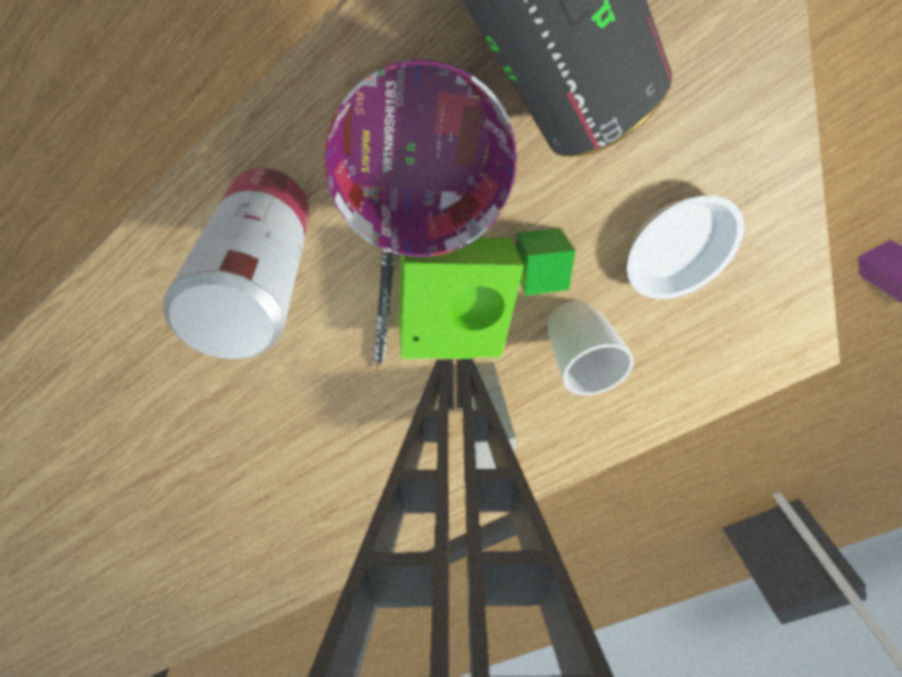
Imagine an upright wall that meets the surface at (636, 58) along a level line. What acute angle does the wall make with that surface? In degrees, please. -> 66
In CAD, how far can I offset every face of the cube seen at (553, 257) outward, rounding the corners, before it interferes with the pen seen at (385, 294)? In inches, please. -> 4
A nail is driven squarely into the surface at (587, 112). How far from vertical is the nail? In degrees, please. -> 25
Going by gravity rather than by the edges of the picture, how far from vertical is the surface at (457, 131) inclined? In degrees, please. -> 90
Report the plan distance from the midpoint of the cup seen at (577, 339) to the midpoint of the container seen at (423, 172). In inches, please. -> 8
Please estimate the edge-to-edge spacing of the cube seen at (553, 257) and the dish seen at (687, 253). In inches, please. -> 2
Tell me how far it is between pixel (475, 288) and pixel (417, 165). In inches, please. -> 4
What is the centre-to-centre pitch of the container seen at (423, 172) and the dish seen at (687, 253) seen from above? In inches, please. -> 9
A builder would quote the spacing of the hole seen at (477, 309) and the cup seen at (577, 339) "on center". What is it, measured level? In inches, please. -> 4
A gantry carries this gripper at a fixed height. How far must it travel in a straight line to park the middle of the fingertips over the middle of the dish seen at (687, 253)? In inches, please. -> 9
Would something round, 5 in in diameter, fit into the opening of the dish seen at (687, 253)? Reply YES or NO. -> NO
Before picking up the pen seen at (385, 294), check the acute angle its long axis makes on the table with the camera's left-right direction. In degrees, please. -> 80
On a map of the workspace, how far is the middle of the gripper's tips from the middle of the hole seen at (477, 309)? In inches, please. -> 4
